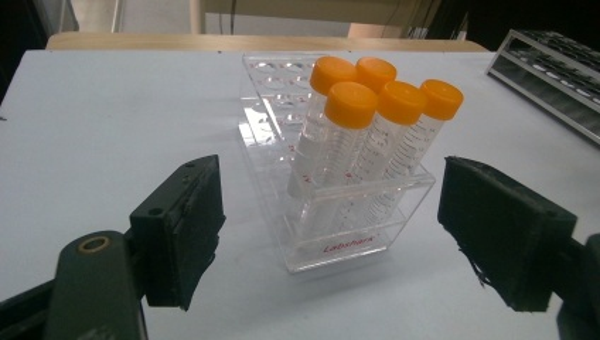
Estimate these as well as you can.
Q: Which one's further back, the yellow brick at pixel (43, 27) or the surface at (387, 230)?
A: not in the image
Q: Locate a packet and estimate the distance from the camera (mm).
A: not in view
Q: Give a pixel on a white table, and its distance along the optical axis in mm.
A: (106, 119), 269 millimetres
